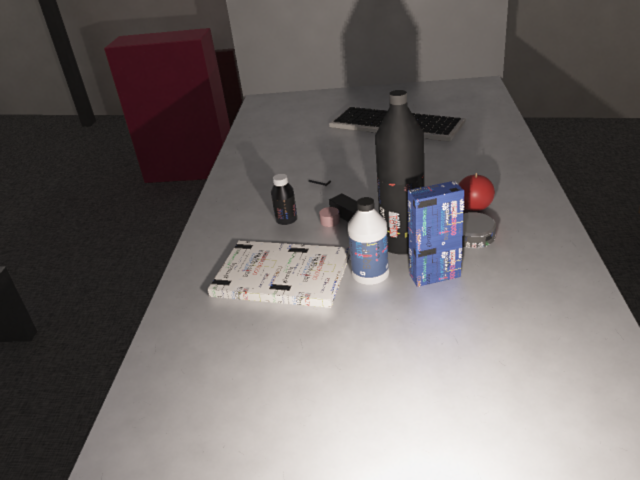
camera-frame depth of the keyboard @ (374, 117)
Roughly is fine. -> From where the picture was taken, the keyboard @ (374, 117) is about 1.7 m away.
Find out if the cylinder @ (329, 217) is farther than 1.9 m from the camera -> Nope.
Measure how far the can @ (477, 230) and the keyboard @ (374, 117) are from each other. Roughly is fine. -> From the can @ (477, 230) to the keyboard @ (374, 117) it is 0.7 m.
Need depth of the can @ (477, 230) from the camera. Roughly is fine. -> Looking through the camera, the can @ (477, 230) is about 1.1 m away.
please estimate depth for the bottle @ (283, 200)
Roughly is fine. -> The scene depth at the bottle @ (283, 200) is 1.3 m.
